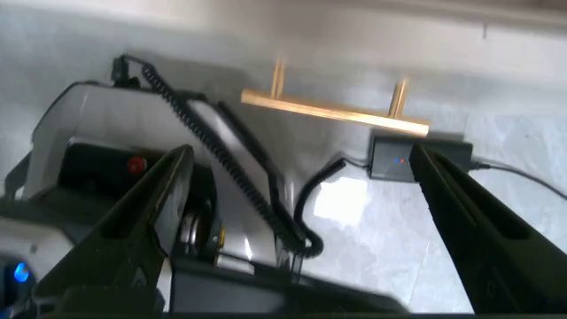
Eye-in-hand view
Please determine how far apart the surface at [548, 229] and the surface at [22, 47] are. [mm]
That's roughly 1266 mm.
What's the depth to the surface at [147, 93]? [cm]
Its depth is about 47.8 cm.
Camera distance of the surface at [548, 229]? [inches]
Depth: 21.9 in.
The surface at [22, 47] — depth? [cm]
Its depth is about 73.3 cm.
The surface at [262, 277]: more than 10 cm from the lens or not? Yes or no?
yes
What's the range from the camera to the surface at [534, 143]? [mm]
Approximately 531 mm.
